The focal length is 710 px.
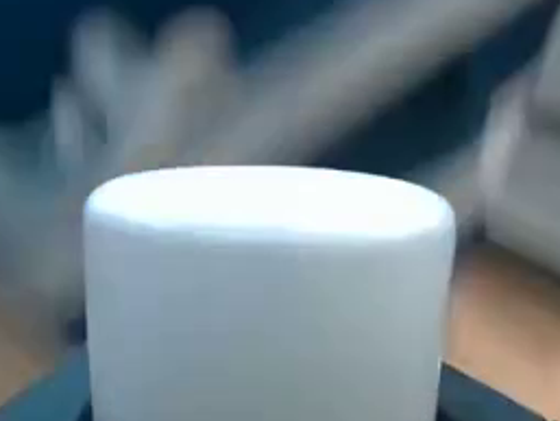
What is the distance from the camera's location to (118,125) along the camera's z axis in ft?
1.357

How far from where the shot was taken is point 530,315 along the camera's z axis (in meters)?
0.431

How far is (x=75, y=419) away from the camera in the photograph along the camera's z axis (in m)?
0.073

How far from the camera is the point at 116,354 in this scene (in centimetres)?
7.4

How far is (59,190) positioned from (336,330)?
35.8 centimetres

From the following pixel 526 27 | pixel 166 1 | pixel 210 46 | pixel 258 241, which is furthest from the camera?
pixel 166 1

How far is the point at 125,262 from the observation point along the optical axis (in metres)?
0.072

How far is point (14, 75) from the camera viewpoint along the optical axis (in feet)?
1.747

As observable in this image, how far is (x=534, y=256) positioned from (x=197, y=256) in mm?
421

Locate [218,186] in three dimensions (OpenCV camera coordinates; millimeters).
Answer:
(-7, -3, 77)

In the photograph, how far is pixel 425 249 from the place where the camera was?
0.244 feet

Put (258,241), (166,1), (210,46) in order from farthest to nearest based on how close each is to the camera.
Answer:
(166,1) → (210,46) → (258,241)

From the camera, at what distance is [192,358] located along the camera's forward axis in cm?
7.0

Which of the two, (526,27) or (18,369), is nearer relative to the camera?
(526,27)

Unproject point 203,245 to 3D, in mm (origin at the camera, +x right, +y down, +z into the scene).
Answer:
(-8, 3, 68)

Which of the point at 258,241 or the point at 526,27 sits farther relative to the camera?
the point at 526,27

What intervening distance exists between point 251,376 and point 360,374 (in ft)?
0.036

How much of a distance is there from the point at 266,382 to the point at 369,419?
0.039 ft

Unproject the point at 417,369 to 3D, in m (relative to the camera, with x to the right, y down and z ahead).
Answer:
(0.014, 0.017, 0.077)

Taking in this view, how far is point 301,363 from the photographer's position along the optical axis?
7.0 cm

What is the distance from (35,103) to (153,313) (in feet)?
1.722
